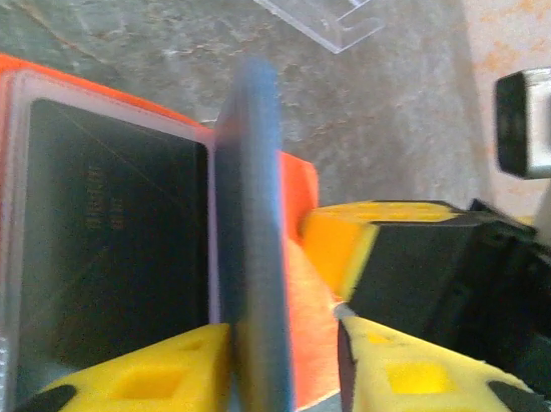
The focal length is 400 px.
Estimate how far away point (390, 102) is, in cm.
30.0
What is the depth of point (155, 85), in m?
0.130
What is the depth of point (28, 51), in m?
0.100
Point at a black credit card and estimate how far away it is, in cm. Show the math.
Position in the image: (114, 257)
Edges: (24, 251), (207, 260)
Apparent size = sqrt((207 - 24)**2 + (260 - 251)**2) = 183 px
Real size ~ 5.1 cm
Depth = focal length * real size / apparent size = 400 * 5.1 / 183 = 11.1 cm
